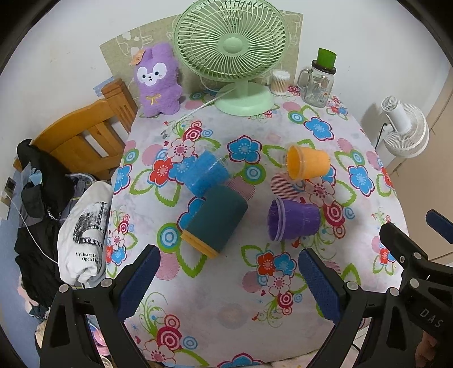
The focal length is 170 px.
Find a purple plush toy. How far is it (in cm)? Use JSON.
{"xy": [158, 81], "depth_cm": 36.4}
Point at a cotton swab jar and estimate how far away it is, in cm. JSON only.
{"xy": [280, 81], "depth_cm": 41.9}
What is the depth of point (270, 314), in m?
0.233
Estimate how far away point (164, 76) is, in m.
0.359
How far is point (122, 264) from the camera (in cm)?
28.4
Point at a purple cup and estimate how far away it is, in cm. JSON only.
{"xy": [294, 223], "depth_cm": 23.5}
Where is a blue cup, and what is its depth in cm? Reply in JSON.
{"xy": [205, 177], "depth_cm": 29.0}
